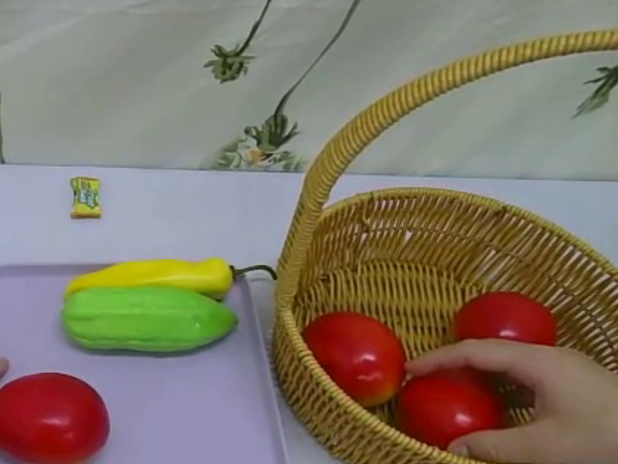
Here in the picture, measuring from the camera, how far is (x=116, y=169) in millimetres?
653

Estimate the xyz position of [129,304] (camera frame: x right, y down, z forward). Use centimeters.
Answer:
(-12.2, 5.5, 47.9)

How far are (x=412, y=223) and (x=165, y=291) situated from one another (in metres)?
0.21

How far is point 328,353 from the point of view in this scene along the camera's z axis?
1.560 ft

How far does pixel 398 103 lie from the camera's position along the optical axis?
362 mm

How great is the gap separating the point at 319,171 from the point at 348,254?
0.21 meters

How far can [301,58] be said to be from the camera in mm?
582

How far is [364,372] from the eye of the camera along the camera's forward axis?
467 millimetres

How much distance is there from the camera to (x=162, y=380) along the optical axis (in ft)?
1.59

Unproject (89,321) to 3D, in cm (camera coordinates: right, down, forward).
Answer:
(-14.7, 6.6, 46.4)

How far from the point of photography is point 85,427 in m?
0.41

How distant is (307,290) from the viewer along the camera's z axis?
57.1 centimetres

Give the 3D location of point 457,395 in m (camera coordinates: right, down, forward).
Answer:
(0.091, 0.112, 0.459)

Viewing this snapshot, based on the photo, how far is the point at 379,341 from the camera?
48.4cm

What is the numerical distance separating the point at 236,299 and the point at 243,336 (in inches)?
1.50
